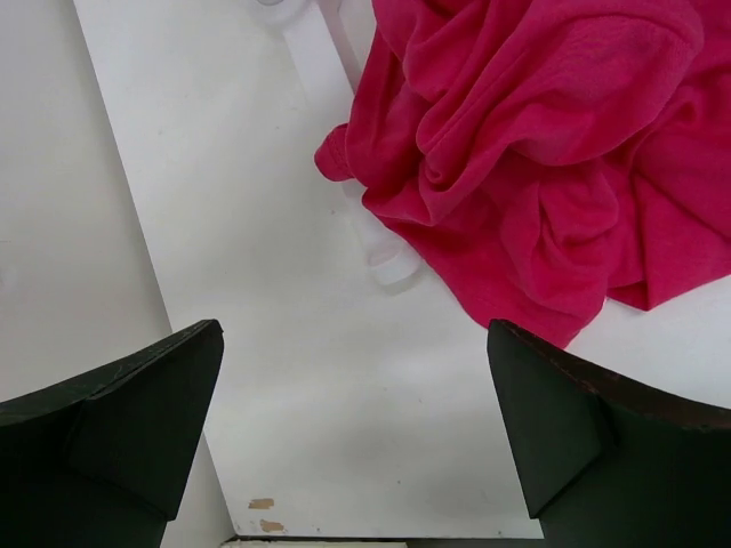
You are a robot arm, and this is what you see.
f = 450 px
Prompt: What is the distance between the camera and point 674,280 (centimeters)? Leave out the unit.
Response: 18.4

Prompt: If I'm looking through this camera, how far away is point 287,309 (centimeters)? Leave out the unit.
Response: 30.9

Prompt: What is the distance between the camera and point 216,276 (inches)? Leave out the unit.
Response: 13.5

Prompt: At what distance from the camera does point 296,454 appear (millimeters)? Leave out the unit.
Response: 324

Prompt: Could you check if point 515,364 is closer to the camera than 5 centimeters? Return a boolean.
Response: false

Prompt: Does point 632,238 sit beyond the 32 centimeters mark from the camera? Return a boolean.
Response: false

